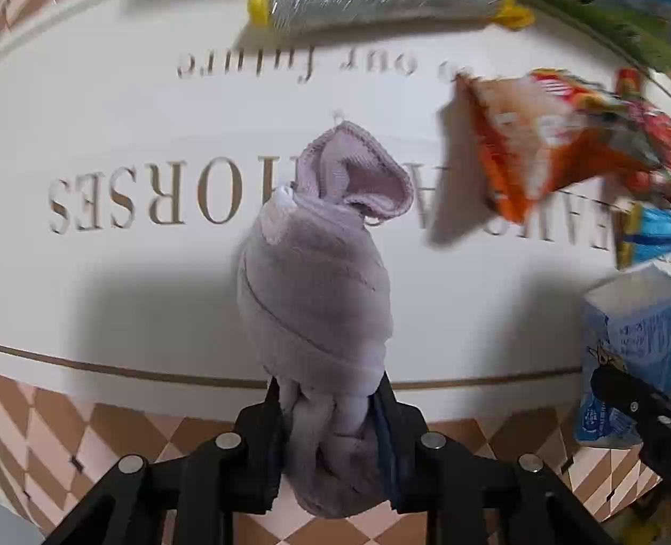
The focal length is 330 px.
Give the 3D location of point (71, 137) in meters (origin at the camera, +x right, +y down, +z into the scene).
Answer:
(-0.119, -0.064, 0.104)

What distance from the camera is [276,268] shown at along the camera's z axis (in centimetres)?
9.3

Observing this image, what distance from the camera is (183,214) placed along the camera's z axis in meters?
0.113

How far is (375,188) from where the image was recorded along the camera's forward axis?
10.0 centimetres

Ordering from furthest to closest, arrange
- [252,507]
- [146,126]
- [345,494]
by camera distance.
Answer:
[146,126], [345,494], [252,507]

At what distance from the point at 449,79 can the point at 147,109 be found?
0.405 ft

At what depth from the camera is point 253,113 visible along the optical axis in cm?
11.0

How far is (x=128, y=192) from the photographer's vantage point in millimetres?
110

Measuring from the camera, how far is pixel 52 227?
109 mm

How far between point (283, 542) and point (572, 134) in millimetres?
242

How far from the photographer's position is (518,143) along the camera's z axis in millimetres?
98

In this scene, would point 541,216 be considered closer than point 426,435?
No

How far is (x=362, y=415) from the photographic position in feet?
0.304

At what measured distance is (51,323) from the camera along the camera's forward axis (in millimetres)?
114

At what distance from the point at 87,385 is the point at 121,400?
0.022 meters

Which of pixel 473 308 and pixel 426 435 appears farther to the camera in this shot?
pixel 473 308

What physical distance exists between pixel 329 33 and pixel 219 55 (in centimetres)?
4.5

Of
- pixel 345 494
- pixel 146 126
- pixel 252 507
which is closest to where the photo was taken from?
pixel 252 507

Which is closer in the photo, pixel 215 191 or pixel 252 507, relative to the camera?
pixel 252 507

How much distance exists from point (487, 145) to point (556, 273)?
2.62 inches

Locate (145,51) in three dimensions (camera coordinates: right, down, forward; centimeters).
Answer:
(-8.2, -9.9, 10.2)

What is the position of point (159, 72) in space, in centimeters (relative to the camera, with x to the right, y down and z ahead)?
(-7.2, -8.5, 10.4)

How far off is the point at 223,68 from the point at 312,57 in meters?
0.035
